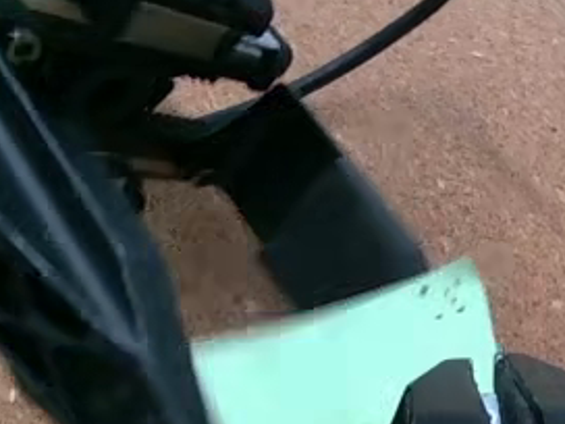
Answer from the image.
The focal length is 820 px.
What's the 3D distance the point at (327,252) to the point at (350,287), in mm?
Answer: 10 millimeters.
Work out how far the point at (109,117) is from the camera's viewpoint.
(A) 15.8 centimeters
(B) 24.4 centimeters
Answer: A
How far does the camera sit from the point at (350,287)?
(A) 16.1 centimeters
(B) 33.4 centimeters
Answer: A
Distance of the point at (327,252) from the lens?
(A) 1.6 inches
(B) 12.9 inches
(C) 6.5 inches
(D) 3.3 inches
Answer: C
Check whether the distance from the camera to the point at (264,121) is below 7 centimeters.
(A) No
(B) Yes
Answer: A
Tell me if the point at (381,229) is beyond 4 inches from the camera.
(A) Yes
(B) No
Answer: A
